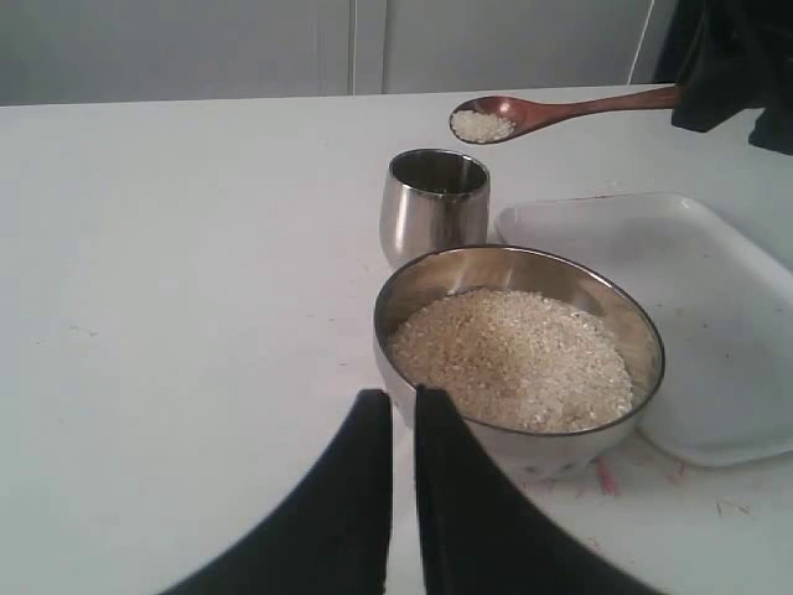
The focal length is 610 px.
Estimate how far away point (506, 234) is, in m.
0.544
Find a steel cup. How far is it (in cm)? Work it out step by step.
Pixel: (438, 211)
Edges: (381, 208), (488, 208)
Size in pixels = 488 - 381 = 107 px
True size: about 8.2 cm
Distance from the camera = focal length * true size / size in pixels = 610 * 8.2 / 107 = 46.7 cm
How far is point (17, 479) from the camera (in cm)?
33.6
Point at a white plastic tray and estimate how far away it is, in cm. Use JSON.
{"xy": [731, 311], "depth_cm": 48.2}
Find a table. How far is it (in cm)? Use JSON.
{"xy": [185, 248], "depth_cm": 51.3}
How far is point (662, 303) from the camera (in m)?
0.487
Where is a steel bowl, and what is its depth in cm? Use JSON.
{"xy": [519, 265], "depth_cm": 41.9}
